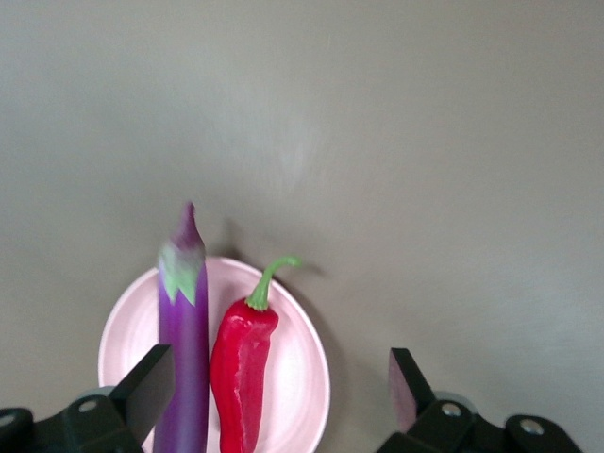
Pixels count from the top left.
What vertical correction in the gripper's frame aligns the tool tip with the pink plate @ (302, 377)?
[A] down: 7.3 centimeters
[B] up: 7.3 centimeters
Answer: A
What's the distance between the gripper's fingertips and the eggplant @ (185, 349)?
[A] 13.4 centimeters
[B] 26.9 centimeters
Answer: A
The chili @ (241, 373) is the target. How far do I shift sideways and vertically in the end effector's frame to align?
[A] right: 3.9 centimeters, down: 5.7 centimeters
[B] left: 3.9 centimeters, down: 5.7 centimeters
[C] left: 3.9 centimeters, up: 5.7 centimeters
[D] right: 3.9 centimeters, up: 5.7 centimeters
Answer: B
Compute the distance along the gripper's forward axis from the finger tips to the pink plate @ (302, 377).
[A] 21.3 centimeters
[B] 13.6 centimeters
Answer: B
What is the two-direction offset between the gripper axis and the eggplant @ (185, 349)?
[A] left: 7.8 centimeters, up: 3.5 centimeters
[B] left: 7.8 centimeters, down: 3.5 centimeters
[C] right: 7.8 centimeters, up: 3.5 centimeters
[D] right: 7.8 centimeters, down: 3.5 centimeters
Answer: B
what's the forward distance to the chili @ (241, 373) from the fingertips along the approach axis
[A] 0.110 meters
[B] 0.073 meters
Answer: A
